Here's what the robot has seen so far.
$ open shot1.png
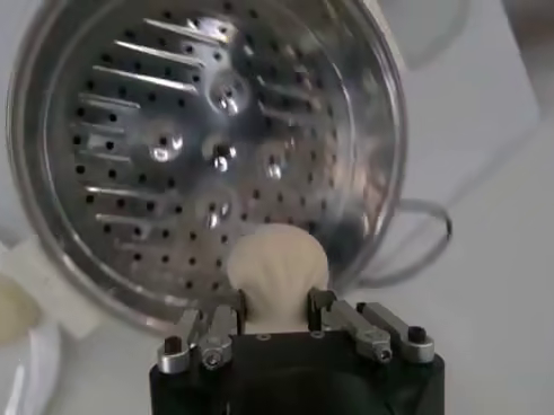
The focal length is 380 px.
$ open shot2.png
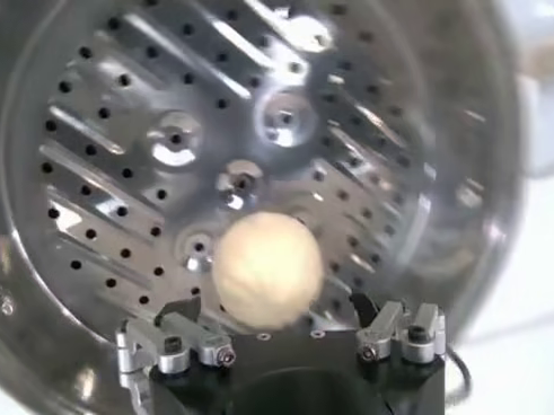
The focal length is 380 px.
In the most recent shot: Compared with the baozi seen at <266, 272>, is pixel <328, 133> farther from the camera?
Yes.

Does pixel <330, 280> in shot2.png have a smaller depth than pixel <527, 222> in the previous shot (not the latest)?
Yes.

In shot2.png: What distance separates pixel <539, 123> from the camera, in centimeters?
45.6 cm.

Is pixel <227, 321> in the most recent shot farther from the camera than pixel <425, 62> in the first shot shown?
No.

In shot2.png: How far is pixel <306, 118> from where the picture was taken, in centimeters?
24.6 cm.

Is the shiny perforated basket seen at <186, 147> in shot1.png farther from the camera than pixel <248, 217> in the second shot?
Yes.

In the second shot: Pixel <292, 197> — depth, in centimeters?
25.5 cm.

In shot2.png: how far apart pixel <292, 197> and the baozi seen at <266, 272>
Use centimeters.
6.1 cm.

